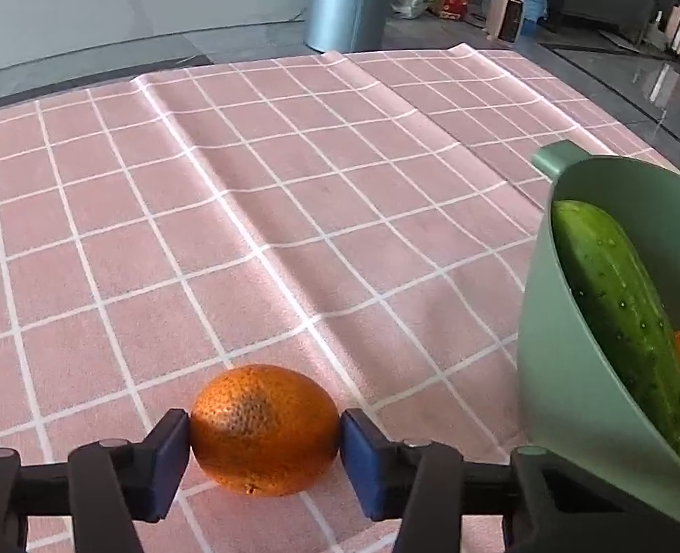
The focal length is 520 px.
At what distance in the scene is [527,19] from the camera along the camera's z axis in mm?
2059

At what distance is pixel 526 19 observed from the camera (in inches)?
81.00

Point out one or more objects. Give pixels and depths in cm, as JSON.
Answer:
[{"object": "bowl", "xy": [556, 387], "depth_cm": 15.5}, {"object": "orange", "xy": [265, 429], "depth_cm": 13.5}, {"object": "pink checked tablecloth", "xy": [127, 263], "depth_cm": 22.7}, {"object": "white counter", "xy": [23, 10], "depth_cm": 109.3}]

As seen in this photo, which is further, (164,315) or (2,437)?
(164,315)

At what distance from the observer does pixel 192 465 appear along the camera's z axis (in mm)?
167

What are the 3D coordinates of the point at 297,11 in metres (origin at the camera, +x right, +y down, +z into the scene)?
(-0.121, -0.904, 1.613)

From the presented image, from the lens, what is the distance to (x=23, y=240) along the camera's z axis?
22.4cm

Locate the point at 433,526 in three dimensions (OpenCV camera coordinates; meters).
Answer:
(0.015, 0.038, 0.072)

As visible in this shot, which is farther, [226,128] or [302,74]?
[302,74]

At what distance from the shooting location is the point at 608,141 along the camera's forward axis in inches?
17.52

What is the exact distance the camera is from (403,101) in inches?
15.17

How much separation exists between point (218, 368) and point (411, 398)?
0.078 metres

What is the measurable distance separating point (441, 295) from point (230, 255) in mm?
103

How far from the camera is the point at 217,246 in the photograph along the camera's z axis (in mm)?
245

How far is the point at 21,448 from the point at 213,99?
0.886 feet

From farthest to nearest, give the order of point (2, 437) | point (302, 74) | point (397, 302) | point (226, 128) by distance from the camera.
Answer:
point (302, 74), point (226, 128), point (397, 302), point (2, 437)

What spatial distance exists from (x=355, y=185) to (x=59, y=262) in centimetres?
16.9

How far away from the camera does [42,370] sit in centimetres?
17.9
